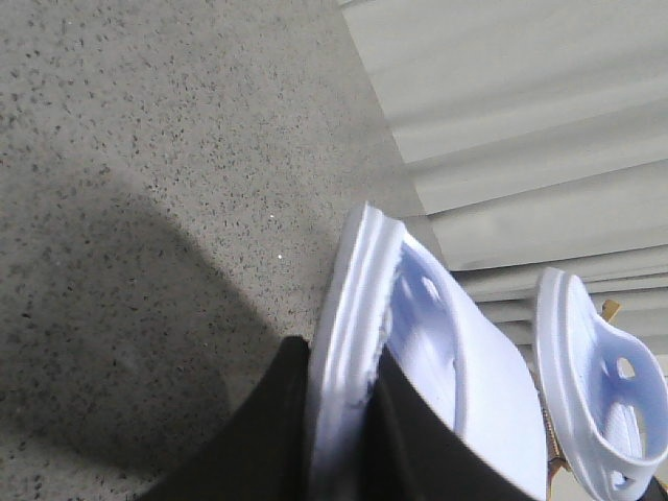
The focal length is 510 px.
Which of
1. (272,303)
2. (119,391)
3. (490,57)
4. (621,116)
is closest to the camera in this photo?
(119,391)

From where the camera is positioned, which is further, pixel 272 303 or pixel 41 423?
pixel 272 303

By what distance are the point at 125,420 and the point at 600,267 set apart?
35.88 inches

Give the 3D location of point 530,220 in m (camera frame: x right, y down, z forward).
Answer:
(0.320, -0.015, 0.842)

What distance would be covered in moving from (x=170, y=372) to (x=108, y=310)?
45 millimetres

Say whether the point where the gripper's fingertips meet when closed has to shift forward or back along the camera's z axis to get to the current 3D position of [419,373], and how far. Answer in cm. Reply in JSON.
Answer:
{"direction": "forward", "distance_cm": 4.6}

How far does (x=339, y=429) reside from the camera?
8.7cm

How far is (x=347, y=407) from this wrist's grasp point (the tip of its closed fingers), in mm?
27

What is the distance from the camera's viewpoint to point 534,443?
0.149 meters

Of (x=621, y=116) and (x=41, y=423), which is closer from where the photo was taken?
(x=41, y=423)

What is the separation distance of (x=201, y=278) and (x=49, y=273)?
0.283 feet

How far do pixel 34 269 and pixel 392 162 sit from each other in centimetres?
53.7

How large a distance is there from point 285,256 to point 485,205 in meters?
0.565

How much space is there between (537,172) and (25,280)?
69.6 cm

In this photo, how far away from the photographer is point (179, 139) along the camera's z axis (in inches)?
10.30

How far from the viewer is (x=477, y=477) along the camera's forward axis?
6.7 cm

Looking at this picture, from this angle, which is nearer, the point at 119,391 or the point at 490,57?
the point at 119,391

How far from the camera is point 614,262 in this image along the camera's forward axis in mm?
911

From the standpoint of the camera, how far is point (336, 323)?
94mm

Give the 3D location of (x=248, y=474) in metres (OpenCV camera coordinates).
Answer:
(-0.011, 0.031, 0.065)

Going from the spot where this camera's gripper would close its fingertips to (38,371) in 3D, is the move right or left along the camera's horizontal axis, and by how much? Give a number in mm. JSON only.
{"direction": "left", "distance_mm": 99}

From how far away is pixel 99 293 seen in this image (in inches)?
7.95

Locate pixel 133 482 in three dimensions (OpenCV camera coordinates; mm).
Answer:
(-79, 99, 204)

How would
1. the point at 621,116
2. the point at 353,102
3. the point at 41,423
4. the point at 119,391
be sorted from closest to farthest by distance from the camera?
the point at 41,423 < the point at 119,391 < the point at 353,102 < the point at 621,116

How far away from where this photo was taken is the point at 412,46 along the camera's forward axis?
588mm

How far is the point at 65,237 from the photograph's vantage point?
19.1 cm

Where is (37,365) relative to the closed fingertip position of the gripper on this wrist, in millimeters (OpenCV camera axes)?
(-99, 12, 57)
